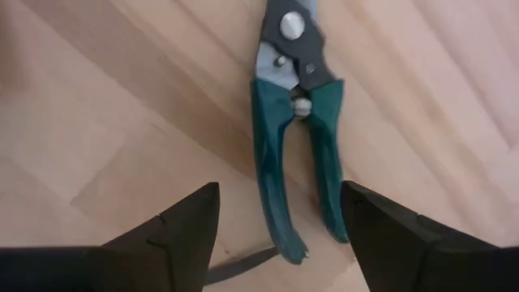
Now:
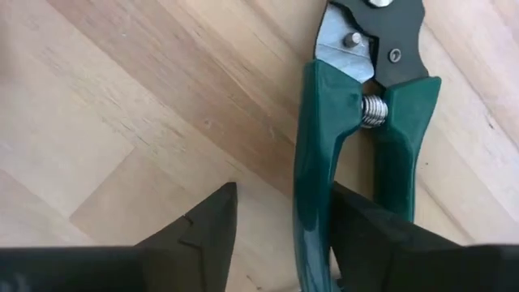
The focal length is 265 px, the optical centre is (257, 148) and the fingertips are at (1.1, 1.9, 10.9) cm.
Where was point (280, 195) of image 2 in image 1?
[245, 178]
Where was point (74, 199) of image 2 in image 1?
[74, 185]
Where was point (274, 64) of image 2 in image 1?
[228, 75]
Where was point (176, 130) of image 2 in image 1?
[158, 127]
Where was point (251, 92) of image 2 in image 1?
[214, 97]
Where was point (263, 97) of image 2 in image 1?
[223, 101]
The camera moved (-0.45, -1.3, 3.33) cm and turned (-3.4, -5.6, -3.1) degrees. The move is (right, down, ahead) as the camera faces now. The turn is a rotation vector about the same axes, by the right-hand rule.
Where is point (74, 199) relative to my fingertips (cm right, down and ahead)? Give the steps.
In image 1: (74, 185)
Lens distortion: small
Corrected for the turn = (74, 185) rotated by (3.4, 5.6, 3.1) degrees = (110, 159)
Disparity in y = 159 - 199 = -40 px
Pixels from centre = 159 - 148 = 11 px
Depth = (focal length · move down - pixels from centre · move ahead) / disparity = (265 · (-1.3) - 11 · 3.33) / (-40) = (-344.5 - 36.63) / (-40) = -381.13 / (-40) = 9.5 cm
Right of the camera = (x - centre x) · depth / focal length = (74 - 257) · 9.5 / 265 = -6.6 cm
Down from the camera = (y - centre y) · depth / focal length = (199 - 148) · 9.5 / 265 = 1.8 cm
Offset = (right, down, depth) - fingertips = (-6.6, 1.8, 9.5) - (1.1, 1.9, 10.9) = (-7.7, -0.1, -1.4) cm
If I closed now, would that point be between the fingertips? no
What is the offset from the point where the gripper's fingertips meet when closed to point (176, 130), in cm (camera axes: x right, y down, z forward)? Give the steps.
In image 1: (158, 127)
Lens distortion: small
Corrected for the turn = (158, 127) rotated by (3.4, 5.6, 3.1) degrees = (188, 107)
Disparity in y = 107 - 130 = -23 px
Pixels from centre = 107 - 148 = -41 px
Depth = (focal length · move down - pixels from centre · move ahead) / disparity = (265 · (-1.3) - (-41) · 3.33) / (-23) = (-344.5 - (-136.53)) / (-23) = -207.97 / (-23) = 9.0 cm
Right of the camera = (x - centre x) · depth / focal length = (176 - 257) · 9.0 / 265 = -2.8 cm
Down from the camera = (y - centre y) · depth / focal length = (130 - 148) · 9.0 / 265 = -0.6 cm
Offset = (right, down, depth) - fingertips = (-2.8, -0.6, 9.0) - (1.1, 1.9, 10.9) = (-3.9, -2.5, -1.9) cm
If I closed now, would that point be between the fingertips? no
